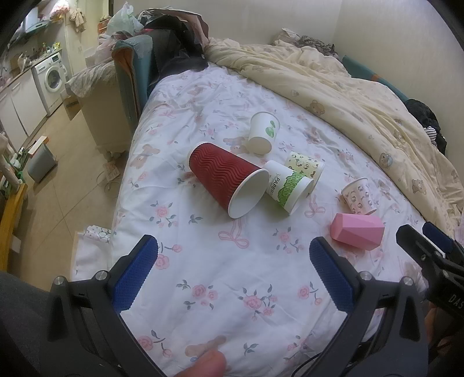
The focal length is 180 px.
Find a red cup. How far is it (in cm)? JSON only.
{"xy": [235, 182], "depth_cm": 23.4}
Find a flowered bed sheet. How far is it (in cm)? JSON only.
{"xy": [239, 287], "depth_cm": 21.4}
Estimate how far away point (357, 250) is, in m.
0.263
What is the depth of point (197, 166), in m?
0.287
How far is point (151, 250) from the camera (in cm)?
9.9
